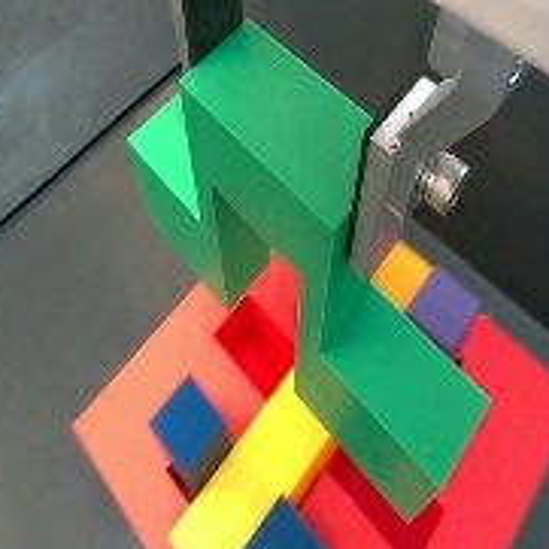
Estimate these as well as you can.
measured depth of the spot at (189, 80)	14.8 cm
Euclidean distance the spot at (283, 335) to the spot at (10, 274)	27.1 cm
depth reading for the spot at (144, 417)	30.8 cm
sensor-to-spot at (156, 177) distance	20.9 cm
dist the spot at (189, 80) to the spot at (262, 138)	3.1 cm
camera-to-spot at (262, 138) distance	13.7 cm
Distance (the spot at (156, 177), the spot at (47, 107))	32.7 cm
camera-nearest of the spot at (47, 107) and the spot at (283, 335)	the spot at (283, 335)
